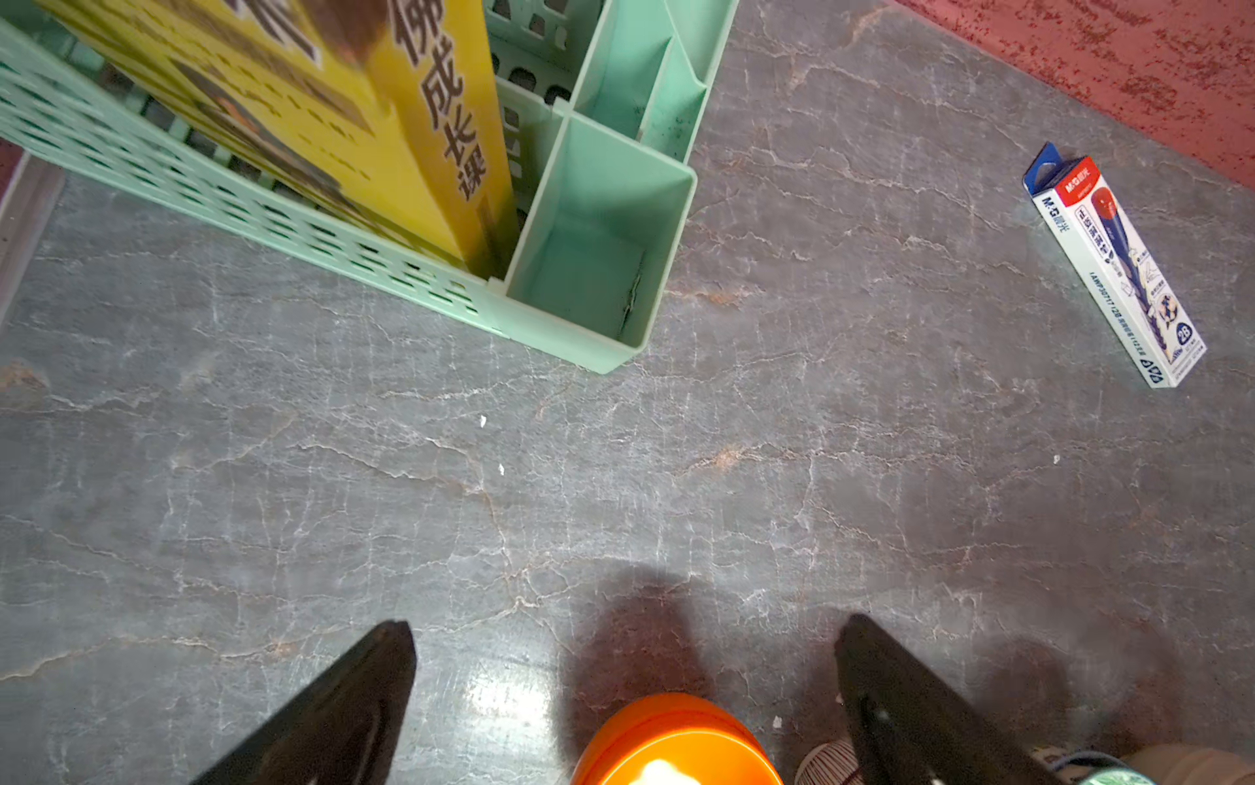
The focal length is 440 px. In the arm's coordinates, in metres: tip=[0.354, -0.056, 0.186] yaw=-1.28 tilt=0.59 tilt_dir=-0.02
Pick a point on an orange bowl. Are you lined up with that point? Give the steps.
Orange bowl: at (664, 729)
Where the gripper would land: (564, 505)
Offset right in the picture ≈ 0.043 m
Offset up in the picture ≈ -0.087 m
Picture right, in the arm's axes = (cos(yaw), sin(yaw)) = (cos(-1.28), sin(-1.28)) = (0.287, -0.958)
Picture up, in the arm's axes = (-sin(yaw), cos(yaw)) = (0.958, 0.287)
Move = offset right × picture right + offset up × picture up = 0.043 × (0.287, -0.958) + (-0.087) × (0.958, 0.287) = (-0.071, -0.066) m
New position = tip + move = (0.354, -0.056) + (-0.071, -0.066) = (0.283, -0.122) m
Distance to move = √((-0.071)² + (-0.066)²) = 0.097 m
Lined up (within 0.02 m)? 0.097 ≥ 0.02, so no
